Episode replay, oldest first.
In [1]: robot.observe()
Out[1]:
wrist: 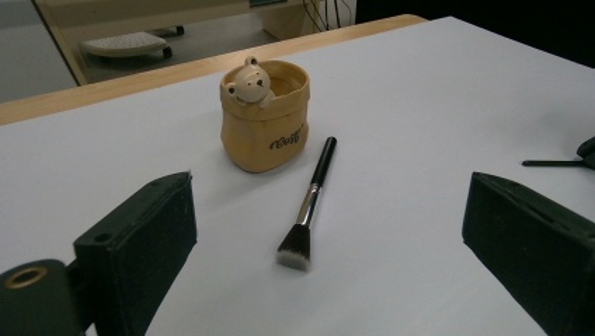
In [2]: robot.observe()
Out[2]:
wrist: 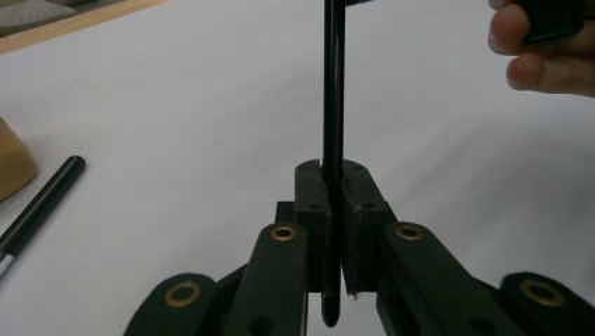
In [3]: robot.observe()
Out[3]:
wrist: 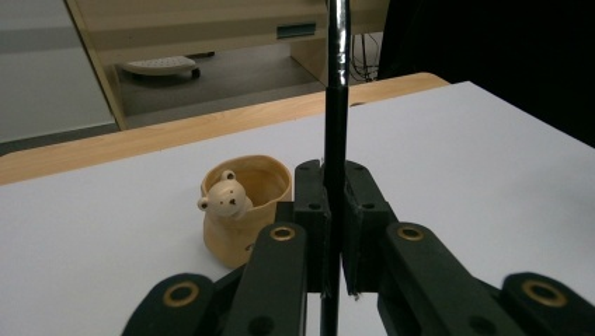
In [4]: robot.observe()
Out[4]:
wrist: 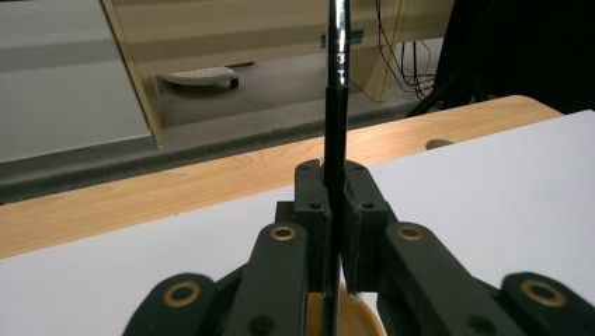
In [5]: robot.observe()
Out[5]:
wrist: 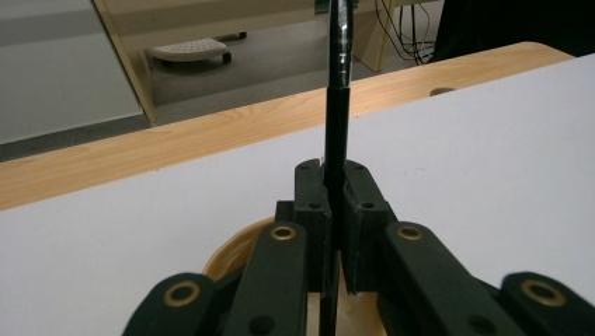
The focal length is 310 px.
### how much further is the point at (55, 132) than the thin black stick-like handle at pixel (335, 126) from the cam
~45.1in.

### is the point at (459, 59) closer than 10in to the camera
No.

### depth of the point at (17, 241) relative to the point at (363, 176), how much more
~4.8in.

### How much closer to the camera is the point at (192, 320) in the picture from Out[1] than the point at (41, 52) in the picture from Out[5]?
31.7in.

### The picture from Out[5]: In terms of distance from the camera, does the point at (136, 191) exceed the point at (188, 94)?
No.

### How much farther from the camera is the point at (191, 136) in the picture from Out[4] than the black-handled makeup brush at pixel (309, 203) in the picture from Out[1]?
46.9in.

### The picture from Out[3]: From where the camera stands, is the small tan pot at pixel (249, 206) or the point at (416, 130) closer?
The small tan pot at pixel (249, 206).

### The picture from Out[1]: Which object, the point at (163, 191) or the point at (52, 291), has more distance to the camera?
The point at (163, 191).

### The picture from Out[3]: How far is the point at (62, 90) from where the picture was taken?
~46.7in.

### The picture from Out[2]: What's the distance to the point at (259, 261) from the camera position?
~2.5in.

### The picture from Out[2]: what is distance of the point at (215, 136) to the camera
~9.4in.

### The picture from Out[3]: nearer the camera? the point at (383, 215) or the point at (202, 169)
The point at (383, 215).

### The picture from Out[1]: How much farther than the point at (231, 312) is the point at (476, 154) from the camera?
~4.8in.

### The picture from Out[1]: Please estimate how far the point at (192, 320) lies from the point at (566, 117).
~18.6in.

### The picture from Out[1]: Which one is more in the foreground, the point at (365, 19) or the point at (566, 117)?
The point at (566, 117).

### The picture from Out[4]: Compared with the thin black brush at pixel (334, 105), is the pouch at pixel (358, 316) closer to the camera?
No.

